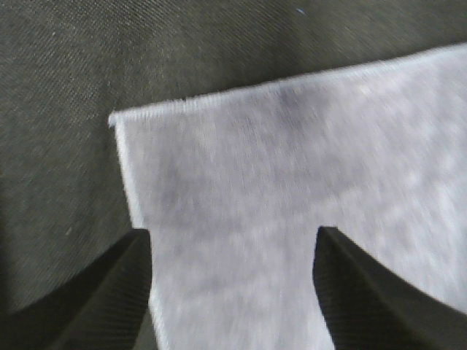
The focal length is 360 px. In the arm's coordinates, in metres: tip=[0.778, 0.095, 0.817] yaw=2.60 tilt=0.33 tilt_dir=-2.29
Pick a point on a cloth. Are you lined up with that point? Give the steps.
Cloth: pixel (236, 174)
Spot straight below the gripper: (219, 209)
Gap right in the image ≈ 0.009 m
Gap up in the image ≈ 0.020 m
Image right, in the arm's axes = (cos(yaw), sin(yaw)) = (cos(2.60), sin(2.60)) = (-0.857, 0.516)
Image up, in the arm's axes = (-sin(yaw), cos(yaw)) = (-0.516, -0.857)
Move = gap right · image right + gap up · image up = 0.009 · (-0.857, 0.516) + 0.020 · (-0.516, -0.857) = (-0.018, -0.012) m
New position = tip + move = (0.778, 0.095) + (-0.018, -0.012) = (0.760, 0.083) m
Distance to move = √((-0.018)² + (-0.012)²) = 0.022 m
Lined up (within 0.02 m)? 0.022 ≥ 0.02, so no
